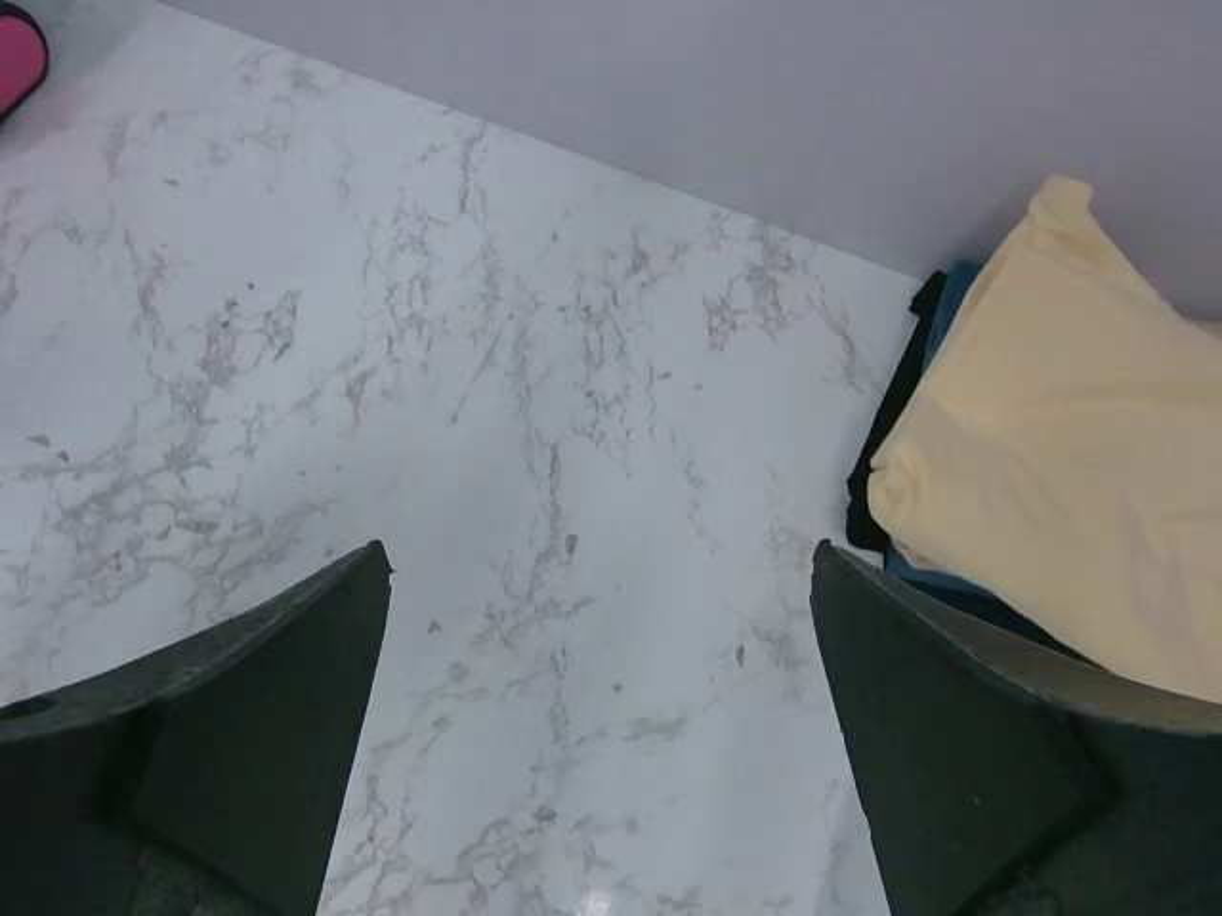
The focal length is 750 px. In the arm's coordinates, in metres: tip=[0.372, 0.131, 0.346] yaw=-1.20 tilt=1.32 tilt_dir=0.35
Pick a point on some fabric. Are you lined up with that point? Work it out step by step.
Fabric: pixel (1045, 468)
Spot straight below the gripper: (563, 738)
Error right in the picture ≈ 0.294 m
Error up in the picture ≈ 0.149 m
Picture right, in the arm's axes = (cos(yaw), sin(yaw)) = (cos(-1.20), sin(-1.20)) = (0.362, -0.932)
Picture up, in the arm's axes = (-sin(yaw), cos(yaw)) = (0.932, 0.362)
Move = error right · picture right + error up · picture up = 0.294 · (0.362, -0.932) + 0.149 · (0.932, 0.362) = (0.245, -0.220) m
New position = tip + move = (0.372, 0.131) + (0.245, -0.220) = (0.617, -0.089) m
Length of the move = √(0.245² + (-0.220)²) = 0.329 m
Lined up (within 0.02 m)? 0.329 ≥ 0.02, so no
